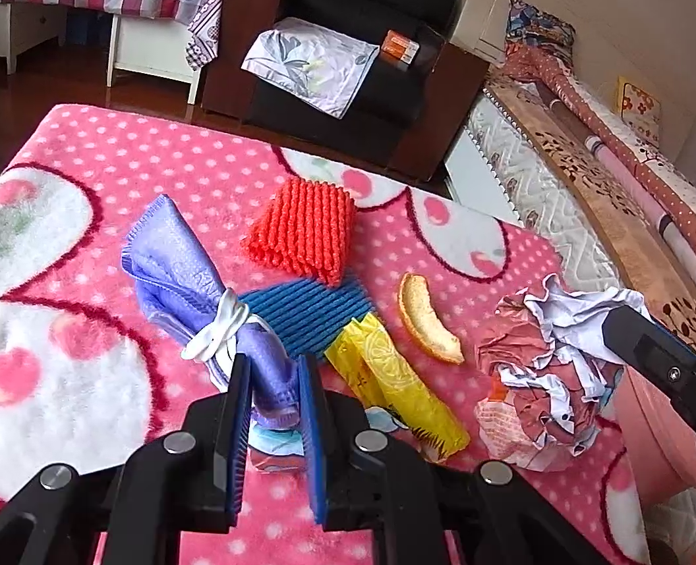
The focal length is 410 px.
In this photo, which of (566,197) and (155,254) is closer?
(155,254)

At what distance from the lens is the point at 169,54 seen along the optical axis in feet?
3.900

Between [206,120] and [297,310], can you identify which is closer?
[297,310]

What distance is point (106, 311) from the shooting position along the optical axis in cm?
18.4

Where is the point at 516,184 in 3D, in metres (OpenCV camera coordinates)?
(0.467, -0.256, 1.019)

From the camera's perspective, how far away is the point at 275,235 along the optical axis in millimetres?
248

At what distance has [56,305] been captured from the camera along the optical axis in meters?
0.172

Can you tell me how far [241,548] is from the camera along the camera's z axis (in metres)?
0.140

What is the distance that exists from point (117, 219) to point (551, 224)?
0.891 meters

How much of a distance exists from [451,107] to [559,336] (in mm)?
1319

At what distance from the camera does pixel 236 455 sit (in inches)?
3.08

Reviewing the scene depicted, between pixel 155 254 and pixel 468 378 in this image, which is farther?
pixel 468 378

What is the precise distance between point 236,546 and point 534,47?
6.204ft

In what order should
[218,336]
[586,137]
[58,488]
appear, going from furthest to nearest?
1. [586,137]
2. [218,336]
3. [58,488]

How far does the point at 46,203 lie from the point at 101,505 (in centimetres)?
23.0

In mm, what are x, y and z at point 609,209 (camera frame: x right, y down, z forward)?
(554, -140, 712)

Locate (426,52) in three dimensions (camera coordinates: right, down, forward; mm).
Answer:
(320, -835, 1312)

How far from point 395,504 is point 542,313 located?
0.414 feet

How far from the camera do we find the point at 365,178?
13.82 inches

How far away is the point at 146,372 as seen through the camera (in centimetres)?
17.5

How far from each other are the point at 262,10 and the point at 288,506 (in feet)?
4.366

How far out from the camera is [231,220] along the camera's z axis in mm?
267

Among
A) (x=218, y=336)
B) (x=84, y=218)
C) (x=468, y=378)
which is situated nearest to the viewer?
(x=218, y=336)
